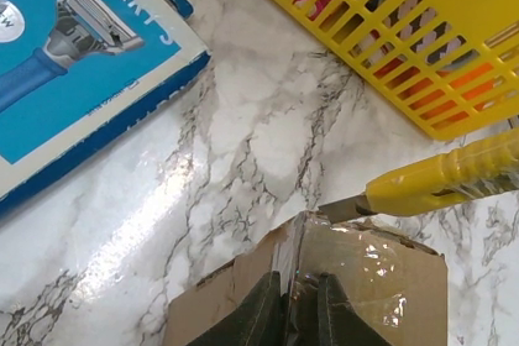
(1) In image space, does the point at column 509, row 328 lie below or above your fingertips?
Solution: The point at column 509, row 328 appears below the fingertips in the image.
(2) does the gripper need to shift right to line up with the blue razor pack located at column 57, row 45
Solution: nope
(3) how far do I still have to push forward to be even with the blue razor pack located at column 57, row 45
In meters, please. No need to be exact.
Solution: The blue razor pack located at column 57, row 45 is 0.18 m ahead.
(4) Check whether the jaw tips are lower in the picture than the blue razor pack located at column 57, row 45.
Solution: Yep.
